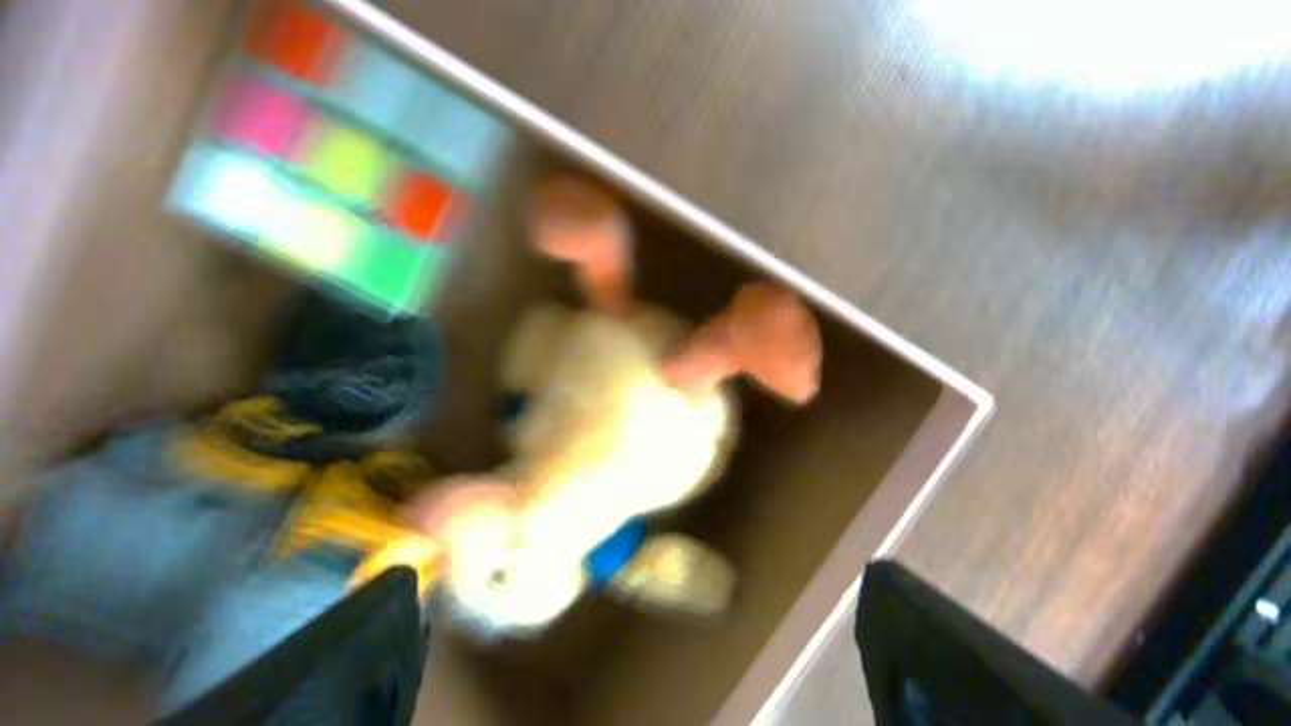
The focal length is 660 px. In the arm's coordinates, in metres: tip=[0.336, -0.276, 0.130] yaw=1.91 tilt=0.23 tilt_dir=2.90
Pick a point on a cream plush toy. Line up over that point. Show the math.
Cream plush toy: at (620, 434)
Spot straight below the gripper: (606, 406)
Offset right in the picture ≈ 0.003 m
Offset up in the picture ≈ -0.007 m
Picture right, in the arm's axes = (cos(yaw), sin(yaw)) = (cos(1.91), sin(1.91)) = (-0.333, 0.943)
Picture up, in the arm's axes = (-sin(yaw), cos(yaw)) = (-0.943, -0.333)
Move = offset right * picture right + offset up * picture up = 0.003 * (-0.333, 0.943) + (-0.007) * (-0.943, -0.333) = (0.006, 0.005) m
Goal = tip + move = (0.336, -0.276) + (0.006, 0.005) = (0.342, -0.271) m
Distance to move = sqrt(0.006^2 + 0.005^2) = 0.008 m
Lined up to begin with (within 0.02 m)? 0.008 < 0.02, so yes
